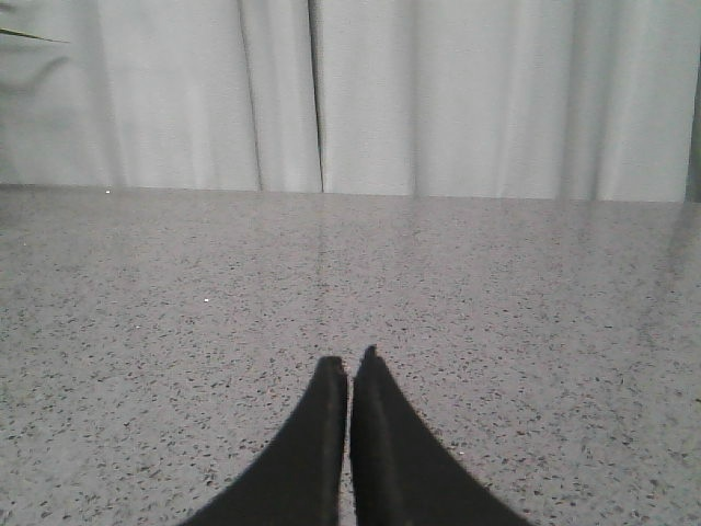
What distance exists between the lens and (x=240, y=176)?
61.6 cm

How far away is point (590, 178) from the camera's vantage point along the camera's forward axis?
602 millimetres

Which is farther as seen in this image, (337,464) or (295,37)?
(295,37)

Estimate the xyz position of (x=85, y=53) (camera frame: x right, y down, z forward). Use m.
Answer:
(-0.285, -0.202, 0.585)

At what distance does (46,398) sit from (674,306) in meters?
0.379

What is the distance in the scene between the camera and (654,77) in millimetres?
541

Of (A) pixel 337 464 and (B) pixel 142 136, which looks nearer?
(A) pixel 337 464

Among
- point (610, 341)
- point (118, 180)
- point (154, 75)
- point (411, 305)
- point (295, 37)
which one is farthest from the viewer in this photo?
point (118, 180)

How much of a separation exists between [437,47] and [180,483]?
0.493 meters

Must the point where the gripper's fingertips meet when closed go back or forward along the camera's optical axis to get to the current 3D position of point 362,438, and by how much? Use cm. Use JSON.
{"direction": "back", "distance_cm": 2.2}

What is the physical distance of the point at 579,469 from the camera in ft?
0.741

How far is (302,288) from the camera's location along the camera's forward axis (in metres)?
0.384

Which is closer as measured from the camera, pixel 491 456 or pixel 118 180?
pixel 491 456

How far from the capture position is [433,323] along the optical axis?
1.110ft

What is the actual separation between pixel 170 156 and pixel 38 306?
0.966ft

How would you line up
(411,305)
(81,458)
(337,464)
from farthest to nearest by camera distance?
1. (411,305)
2. (81,458)
3. (337,464)

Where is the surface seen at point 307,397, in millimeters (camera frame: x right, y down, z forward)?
(-8, 27, 93)

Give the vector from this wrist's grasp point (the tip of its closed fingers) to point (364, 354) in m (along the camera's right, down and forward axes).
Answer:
(0.008, 0.031, 0.189)

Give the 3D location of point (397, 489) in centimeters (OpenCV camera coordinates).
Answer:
(0.6, 3.1, 6.9)

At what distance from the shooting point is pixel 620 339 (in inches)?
12.69

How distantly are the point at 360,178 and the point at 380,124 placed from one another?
0.208 feet

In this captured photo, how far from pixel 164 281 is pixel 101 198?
24.7cm

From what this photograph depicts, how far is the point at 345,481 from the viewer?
0.354 ft

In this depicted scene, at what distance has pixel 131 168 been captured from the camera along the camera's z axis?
2.066 feet

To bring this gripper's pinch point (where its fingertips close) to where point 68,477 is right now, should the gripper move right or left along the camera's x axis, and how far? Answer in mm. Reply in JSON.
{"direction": "left", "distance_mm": 114}

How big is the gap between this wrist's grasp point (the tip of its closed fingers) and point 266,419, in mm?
151

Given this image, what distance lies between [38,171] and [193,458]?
519mm
